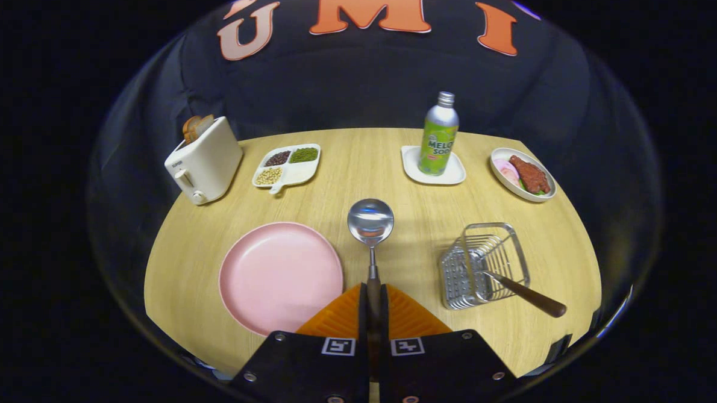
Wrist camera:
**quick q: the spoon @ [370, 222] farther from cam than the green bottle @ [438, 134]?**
Nope.

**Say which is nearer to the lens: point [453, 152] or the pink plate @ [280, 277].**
The pink plate @ [280, 277].

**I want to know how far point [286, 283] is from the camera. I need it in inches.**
Approximately 10.2 in.

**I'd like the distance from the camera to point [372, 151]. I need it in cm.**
Approximately 48.6 cm.

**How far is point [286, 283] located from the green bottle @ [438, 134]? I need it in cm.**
Approximately 37.2 cm.

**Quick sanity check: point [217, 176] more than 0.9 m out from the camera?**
Nope.

